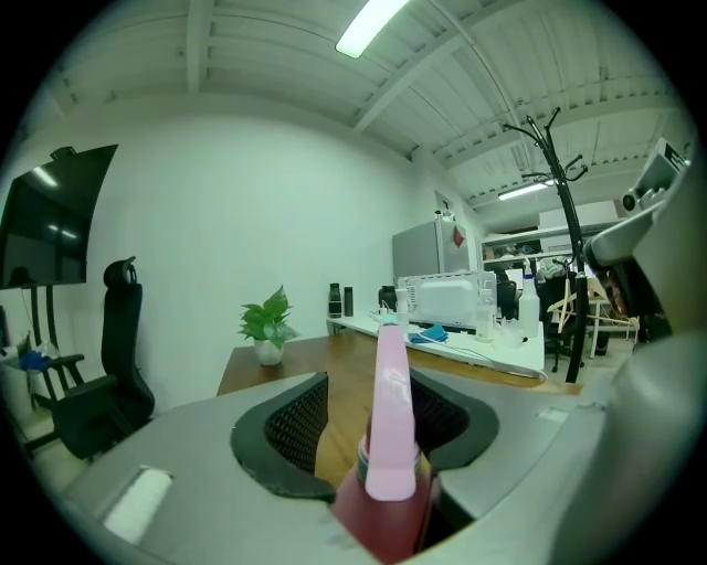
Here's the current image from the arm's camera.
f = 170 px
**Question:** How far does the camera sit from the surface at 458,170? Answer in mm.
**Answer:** 2105mm

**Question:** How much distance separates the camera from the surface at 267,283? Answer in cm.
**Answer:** 97.3cm

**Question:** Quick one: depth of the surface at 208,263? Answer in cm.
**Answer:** 78.8cm

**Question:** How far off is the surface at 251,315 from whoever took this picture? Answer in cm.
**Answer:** 45.5cm

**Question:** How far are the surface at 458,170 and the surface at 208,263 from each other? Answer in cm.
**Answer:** 329.7cm

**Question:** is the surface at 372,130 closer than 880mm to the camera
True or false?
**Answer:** False

